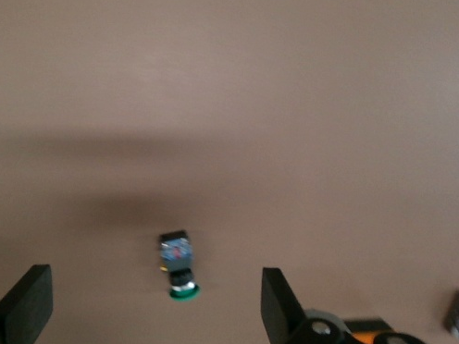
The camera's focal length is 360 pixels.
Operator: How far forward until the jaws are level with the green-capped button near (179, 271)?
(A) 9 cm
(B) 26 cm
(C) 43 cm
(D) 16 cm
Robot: B
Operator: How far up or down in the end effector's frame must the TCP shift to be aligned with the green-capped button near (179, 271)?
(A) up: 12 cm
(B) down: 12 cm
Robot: B
